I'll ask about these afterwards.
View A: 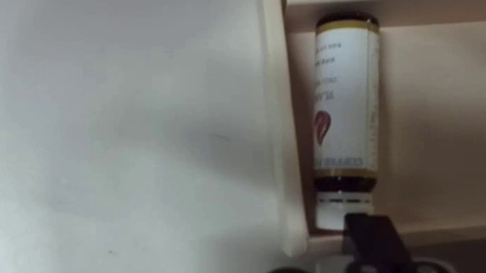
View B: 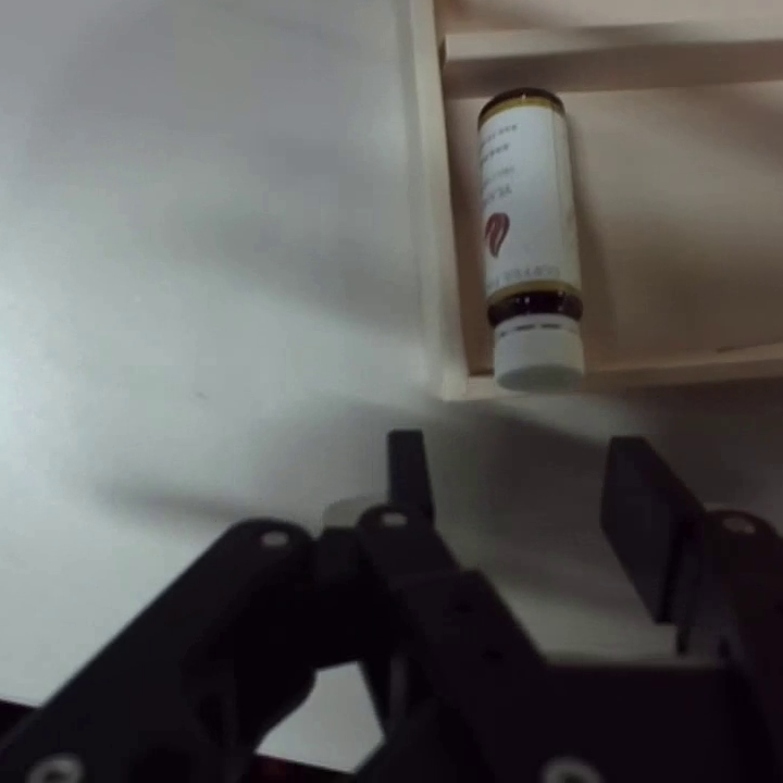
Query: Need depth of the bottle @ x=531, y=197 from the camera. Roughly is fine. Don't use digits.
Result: twenty-one centimetres
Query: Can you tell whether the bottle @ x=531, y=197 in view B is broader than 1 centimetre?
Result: yep
